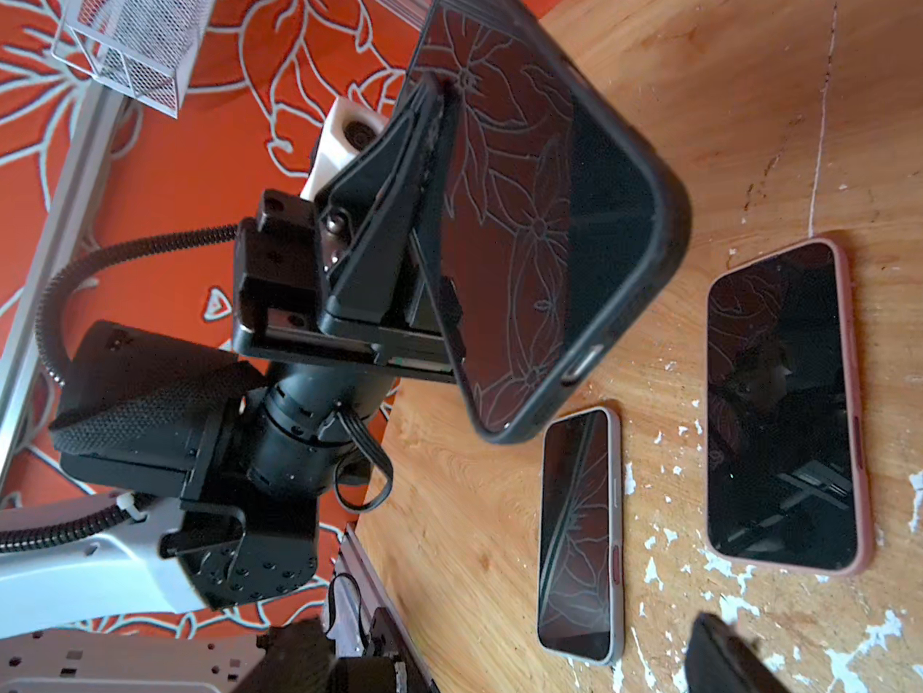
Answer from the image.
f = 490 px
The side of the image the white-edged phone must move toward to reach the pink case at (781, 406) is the right.
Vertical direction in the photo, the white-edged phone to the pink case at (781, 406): up.
